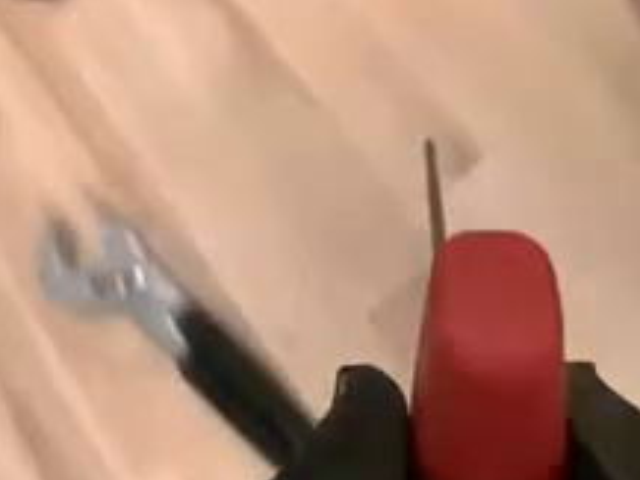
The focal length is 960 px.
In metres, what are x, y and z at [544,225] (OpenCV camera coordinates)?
(0.097, -0.006, 0.406)

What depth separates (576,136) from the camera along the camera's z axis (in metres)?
0.411

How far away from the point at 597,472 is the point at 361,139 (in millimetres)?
377

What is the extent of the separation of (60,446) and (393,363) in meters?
0.168

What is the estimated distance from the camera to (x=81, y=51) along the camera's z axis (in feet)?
1.711

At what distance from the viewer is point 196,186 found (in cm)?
47.3

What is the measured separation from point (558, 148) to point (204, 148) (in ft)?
0.568

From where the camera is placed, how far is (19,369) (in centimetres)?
48.0

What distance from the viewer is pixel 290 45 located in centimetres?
47.5

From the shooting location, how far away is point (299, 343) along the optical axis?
0.431 meters

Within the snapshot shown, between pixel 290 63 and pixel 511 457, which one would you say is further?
pixel 290 63

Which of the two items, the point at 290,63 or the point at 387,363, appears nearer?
the point at 387,363

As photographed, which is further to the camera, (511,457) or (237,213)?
(237,213)

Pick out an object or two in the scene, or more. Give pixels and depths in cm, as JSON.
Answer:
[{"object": "red-handled screwdriver", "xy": [482, 404], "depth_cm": 7.7}]

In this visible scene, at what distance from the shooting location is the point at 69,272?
48.4cm

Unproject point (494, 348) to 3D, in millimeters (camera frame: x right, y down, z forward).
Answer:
(14, 9, 77)

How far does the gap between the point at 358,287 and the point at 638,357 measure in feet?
0.409

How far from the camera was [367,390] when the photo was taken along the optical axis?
0.097 m
